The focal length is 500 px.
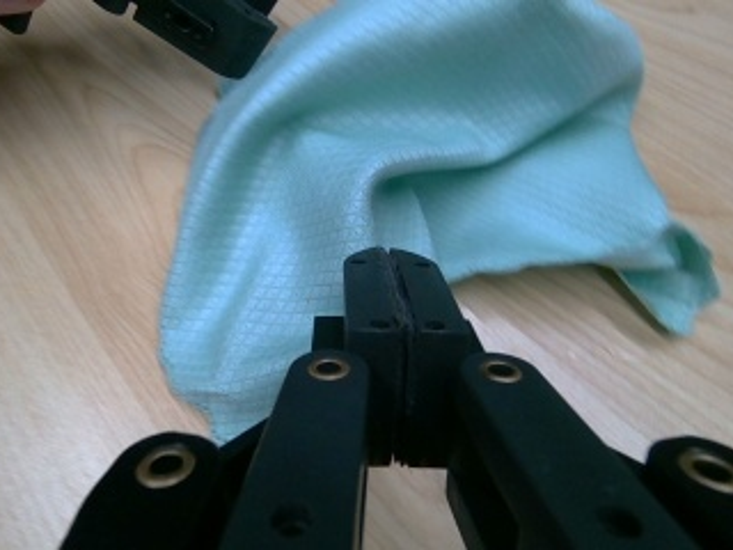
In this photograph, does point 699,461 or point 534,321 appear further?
point 534,321

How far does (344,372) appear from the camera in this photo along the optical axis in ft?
0.23

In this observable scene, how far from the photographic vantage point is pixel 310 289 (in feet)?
0.37

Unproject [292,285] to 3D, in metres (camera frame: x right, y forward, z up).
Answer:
(-0.017, 0.115, -0.002)

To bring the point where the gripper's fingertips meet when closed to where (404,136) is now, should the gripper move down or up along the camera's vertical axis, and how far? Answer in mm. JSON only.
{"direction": "up", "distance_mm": 50}

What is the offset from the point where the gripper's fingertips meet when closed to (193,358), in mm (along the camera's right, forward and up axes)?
(-44, 1, -13)

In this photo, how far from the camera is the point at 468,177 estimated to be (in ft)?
0.53

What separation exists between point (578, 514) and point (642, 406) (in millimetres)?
98

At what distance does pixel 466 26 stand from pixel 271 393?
11.5 centimetres

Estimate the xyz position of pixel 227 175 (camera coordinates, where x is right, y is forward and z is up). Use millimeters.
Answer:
(-38, 133, 27)

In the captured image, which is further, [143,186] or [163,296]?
[143,186]

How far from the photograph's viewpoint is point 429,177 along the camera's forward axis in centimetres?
15.7

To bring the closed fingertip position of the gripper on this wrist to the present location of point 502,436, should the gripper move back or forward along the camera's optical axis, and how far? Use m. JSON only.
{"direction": "back", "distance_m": 0.054}

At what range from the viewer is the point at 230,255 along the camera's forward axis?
4.99 inches

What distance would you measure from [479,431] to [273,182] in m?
0.10

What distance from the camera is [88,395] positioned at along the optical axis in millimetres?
130

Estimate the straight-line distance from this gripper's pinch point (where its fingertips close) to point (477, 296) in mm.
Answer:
44

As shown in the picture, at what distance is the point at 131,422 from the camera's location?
0.13m

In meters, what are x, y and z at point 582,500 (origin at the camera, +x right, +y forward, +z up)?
(0.021, 0.049, -0.022)

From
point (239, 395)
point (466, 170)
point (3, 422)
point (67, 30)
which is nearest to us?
point (239, 395)

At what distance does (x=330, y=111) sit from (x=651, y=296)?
4.31 inches

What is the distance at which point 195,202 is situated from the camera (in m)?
0.13

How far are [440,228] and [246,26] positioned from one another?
0.10 m

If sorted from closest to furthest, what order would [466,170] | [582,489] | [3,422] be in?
[582,489] → [3,422] → [466,170]

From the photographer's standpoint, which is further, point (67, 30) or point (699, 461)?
point (67, 30)

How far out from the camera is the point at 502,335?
140mm

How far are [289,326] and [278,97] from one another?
75 millimetres
